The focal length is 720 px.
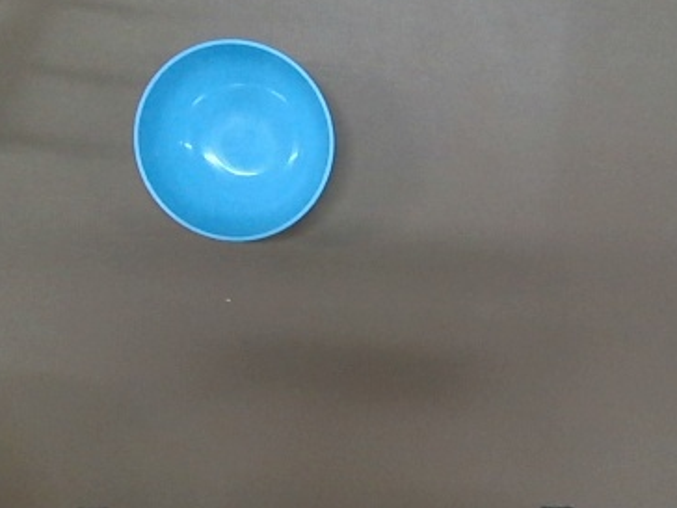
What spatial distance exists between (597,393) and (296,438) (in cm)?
24.3

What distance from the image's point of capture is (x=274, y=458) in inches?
23.02

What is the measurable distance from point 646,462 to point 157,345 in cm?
40.3

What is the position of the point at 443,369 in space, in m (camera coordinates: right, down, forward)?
(0.083, 0.091, 0.564)

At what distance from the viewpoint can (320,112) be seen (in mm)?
489

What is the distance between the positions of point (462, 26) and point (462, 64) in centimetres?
2.6

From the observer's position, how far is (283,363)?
0.569 metres

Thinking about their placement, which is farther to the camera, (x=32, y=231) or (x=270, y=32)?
(x=32, y=231)

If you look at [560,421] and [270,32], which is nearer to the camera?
[270,32]

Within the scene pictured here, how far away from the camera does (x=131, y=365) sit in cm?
57.5

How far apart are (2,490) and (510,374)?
423 mm

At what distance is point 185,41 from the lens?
525mm

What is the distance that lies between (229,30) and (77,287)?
0.227 metres

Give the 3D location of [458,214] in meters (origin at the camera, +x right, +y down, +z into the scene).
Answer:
(0.091, -0.029, 0.540)

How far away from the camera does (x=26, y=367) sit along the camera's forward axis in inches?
22.79

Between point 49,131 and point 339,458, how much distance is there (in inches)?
13.26

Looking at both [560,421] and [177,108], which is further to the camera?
[560,421]

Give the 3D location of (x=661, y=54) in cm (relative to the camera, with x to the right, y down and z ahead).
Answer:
(23.6, -14.5, 51.1)

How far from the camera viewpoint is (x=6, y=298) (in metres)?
0.569

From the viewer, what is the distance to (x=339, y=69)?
1.720ft

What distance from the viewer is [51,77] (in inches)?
21.06
